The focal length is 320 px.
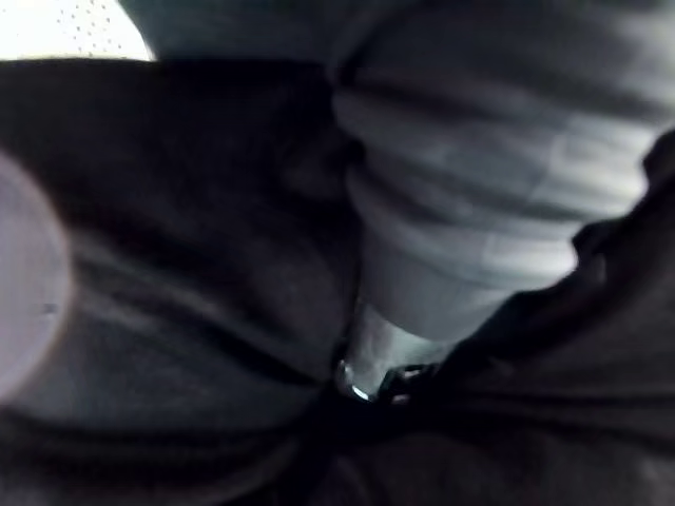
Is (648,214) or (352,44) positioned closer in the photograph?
(352,44)

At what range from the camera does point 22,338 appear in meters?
0.10

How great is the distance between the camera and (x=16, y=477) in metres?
0.08

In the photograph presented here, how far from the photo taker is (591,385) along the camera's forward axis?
0.09 metres

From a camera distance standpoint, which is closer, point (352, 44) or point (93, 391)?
point (352, 44)

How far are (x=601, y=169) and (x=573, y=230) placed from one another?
0.120 ft

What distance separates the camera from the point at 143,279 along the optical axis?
8.7 cm

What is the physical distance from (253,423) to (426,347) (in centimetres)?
5.3

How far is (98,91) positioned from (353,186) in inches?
3.43

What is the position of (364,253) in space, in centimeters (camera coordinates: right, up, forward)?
(0.5, 0.3, 8.1)

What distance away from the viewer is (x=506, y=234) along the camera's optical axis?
78mm

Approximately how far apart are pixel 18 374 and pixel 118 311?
1.34 inches

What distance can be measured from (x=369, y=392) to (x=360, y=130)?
7.0cm

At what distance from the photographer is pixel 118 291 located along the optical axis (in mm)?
89

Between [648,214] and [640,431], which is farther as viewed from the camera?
[648,214]

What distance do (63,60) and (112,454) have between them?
117 mm

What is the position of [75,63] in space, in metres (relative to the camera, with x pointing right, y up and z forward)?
(-0.082, 0.061, 0.095)

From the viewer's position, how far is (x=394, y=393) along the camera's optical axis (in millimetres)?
91

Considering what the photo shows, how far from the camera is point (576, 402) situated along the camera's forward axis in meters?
0.09

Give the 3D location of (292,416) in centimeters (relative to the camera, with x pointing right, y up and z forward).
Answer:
(-1.5, -4.4, 9.2)

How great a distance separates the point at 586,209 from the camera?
0.10 m
